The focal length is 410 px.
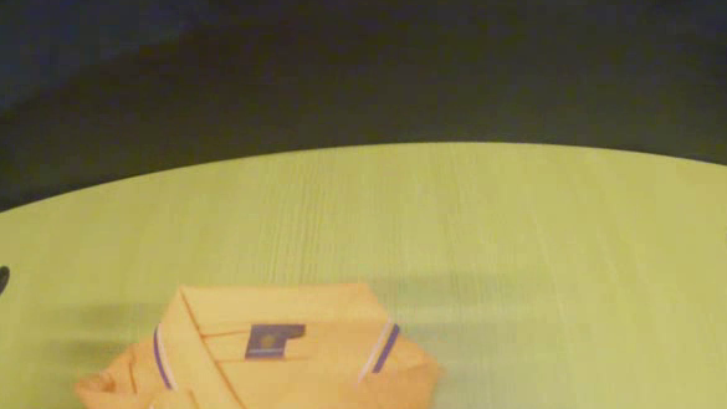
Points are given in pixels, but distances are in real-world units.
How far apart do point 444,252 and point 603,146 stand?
26.3cm

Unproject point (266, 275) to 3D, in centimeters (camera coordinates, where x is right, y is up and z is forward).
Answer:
(-8.4, -6.7, 33.1)

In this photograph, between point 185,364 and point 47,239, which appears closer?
point 185,364

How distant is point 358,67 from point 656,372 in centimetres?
38.7

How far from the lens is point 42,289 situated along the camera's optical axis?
0.35m

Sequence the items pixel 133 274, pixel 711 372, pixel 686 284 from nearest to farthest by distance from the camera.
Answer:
pixel 711 372 → pixel 686 284 → pixel 133 274

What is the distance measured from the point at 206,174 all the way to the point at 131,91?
0.15 meters

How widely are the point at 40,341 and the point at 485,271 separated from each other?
17.93 inches

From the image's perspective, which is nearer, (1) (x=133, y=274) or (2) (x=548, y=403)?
(2) (x=548, y=403)

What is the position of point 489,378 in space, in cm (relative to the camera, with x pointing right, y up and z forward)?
(8.9, -13.4, 24.2)

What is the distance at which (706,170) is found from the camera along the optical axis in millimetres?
400

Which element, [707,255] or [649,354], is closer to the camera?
[649,354]

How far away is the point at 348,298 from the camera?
30.1 cm

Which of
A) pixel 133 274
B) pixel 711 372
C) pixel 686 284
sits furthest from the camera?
pixel 133 274

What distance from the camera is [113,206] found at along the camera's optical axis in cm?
43.0

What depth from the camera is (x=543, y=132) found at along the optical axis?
0.41 meters

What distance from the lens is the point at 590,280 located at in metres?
0.30

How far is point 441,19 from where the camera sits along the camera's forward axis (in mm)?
297

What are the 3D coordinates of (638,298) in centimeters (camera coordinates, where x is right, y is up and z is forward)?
(23.8, -7.7, 27.7)

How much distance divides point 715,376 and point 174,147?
2.013 feet

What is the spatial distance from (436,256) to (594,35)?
0.909 ft

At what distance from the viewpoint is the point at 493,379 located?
0.24 m

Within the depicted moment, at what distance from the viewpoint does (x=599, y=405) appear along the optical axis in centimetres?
21.3
